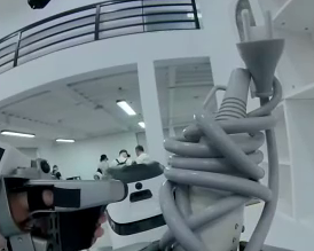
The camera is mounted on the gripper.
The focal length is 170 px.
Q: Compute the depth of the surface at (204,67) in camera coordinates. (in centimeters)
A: Roughly 269.4cm from the viewpoint.
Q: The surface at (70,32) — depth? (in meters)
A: Around 2.618m.
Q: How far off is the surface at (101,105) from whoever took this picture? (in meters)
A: Looks like 3.715m.
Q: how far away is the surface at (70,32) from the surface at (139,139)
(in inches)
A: Just about 114.7in.
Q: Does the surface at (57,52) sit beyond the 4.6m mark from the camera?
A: no
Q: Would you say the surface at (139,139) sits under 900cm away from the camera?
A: yes
